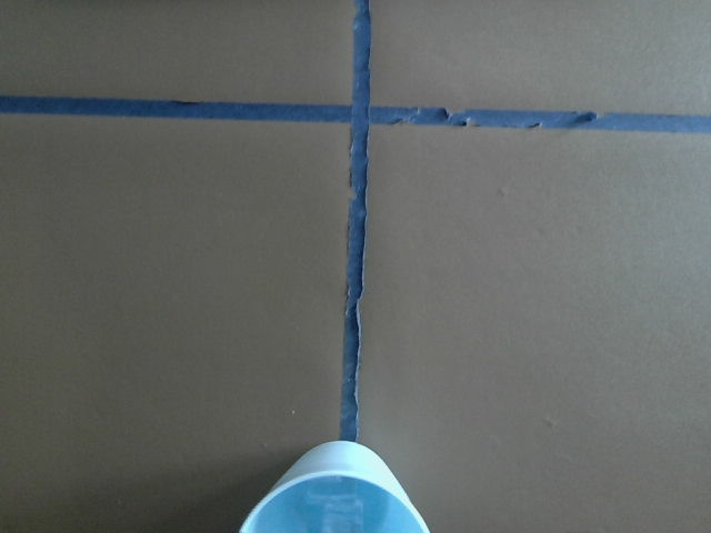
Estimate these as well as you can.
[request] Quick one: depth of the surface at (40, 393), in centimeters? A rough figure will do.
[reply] 27 centimeters
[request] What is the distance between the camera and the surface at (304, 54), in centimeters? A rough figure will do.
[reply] 29 centimeters
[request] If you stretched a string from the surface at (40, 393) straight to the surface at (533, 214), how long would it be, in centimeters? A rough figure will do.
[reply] 28 centimeters
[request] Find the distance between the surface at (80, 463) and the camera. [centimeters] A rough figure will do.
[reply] 27 centimeters
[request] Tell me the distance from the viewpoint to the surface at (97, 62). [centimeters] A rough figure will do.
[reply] 28 centimeters
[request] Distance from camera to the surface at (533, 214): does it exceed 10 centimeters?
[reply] Yes
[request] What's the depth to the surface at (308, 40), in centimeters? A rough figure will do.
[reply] 29 centimeters
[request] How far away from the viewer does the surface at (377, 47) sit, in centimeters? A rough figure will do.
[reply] 29 centimeters
